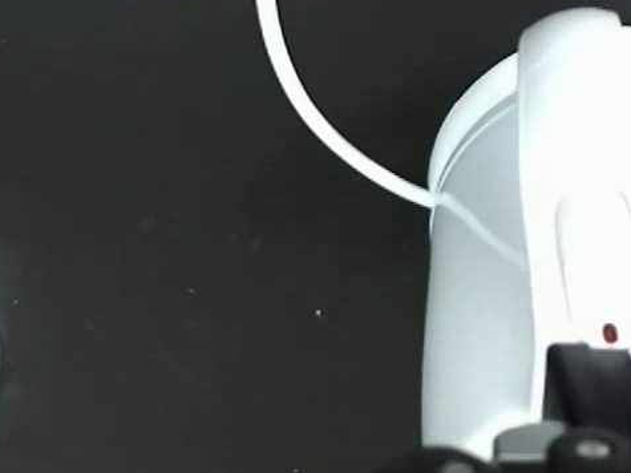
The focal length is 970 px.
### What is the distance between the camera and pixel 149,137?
Approx. 40.4 cm.

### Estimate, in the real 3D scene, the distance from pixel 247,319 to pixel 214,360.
Approx. 3.4 cm.

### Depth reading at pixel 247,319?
Approx. 45.9 cm.

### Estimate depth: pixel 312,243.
Approx. 42.6 cm.

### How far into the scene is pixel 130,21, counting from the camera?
Approx. 37.4 cm.

